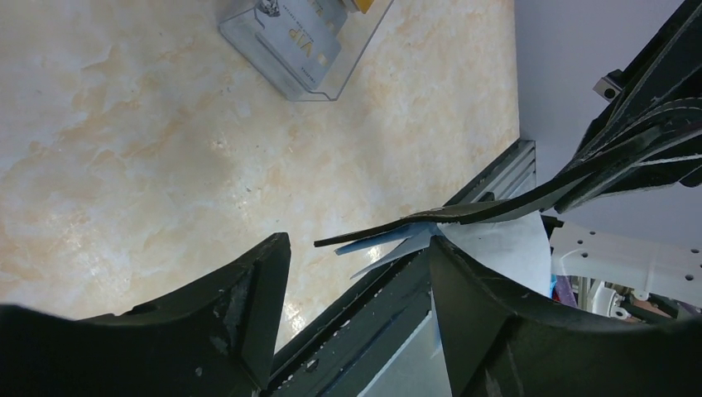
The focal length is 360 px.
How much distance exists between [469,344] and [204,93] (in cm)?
27.5

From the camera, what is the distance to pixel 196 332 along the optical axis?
67mm

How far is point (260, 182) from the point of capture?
0.336 metres

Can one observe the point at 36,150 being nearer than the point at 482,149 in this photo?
Yes

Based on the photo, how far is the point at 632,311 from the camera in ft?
3.952

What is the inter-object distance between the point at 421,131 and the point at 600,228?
554 mm

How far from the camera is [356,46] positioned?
390 mm

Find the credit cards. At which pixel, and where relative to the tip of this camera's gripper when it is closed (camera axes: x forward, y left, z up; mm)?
(303, 37), offset (158, 46, 158)

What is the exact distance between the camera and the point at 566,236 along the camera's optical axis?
491 millimetres

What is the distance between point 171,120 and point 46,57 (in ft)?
0.257

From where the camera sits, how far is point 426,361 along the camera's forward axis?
0.605 meters

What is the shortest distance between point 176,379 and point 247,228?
0.924ft

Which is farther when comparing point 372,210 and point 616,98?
point 372,210

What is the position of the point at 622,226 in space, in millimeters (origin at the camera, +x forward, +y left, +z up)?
(748, -563, -59)

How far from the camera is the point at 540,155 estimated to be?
2.624 ft

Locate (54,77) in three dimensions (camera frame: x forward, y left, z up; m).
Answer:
(0.221, 0.190, 0.076)

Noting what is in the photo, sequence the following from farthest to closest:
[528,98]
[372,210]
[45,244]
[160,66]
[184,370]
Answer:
[528,98]
[372,210]
[160,66]
[45,244]
[184,370]

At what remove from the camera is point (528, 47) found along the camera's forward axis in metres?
0.694
